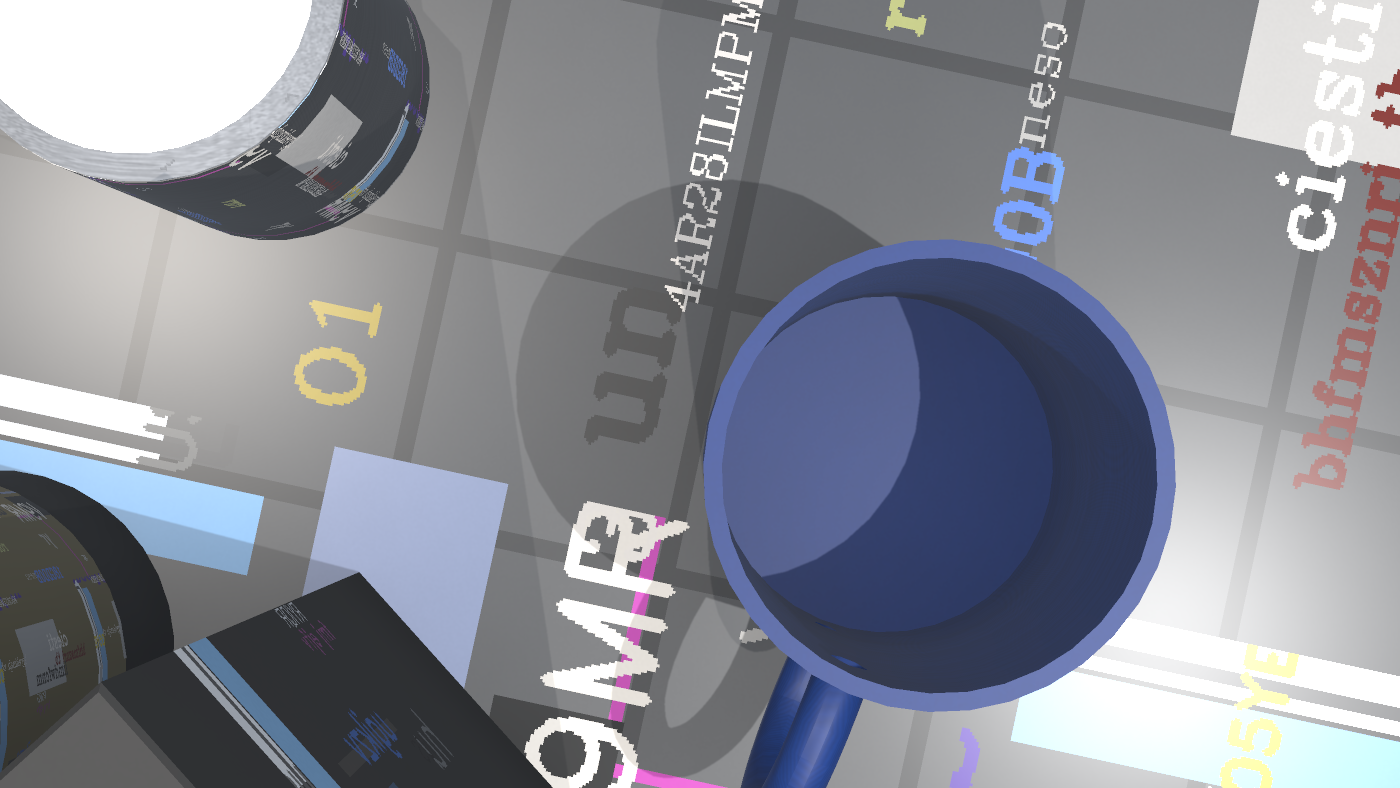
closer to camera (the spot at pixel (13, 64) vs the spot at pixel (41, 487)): The spot at pixel (13, 64)
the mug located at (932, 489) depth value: 47 centimetres
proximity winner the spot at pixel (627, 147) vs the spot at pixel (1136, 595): The spot at pixel (1136, 595)
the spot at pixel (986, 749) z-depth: 48 centimetres
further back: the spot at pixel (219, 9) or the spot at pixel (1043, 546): The spot at pixel (1043, 546)
